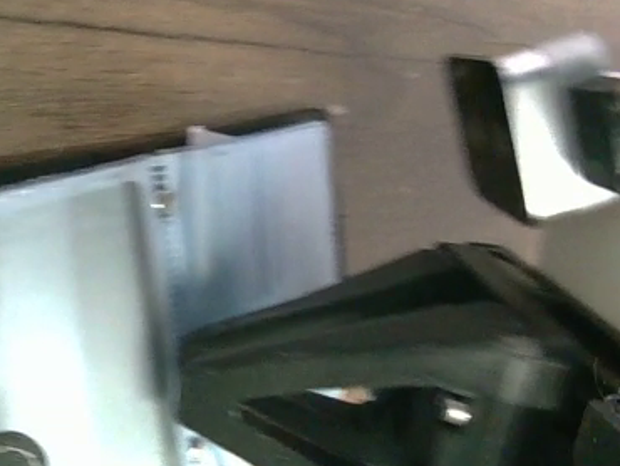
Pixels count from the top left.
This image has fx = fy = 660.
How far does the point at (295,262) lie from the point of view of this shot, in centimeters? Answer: approx. 21.2 cm
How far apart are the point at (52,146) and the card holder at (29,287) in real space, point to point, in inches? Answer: approx. 1.3 in
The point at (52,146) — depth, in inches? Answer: approx. 5.8 in
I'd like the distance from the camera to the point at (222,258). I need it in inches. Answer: approx. 7.2 in
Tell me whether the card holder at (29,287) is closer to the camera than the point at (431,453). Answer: yes
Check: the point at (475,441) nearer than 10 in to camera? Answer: yes
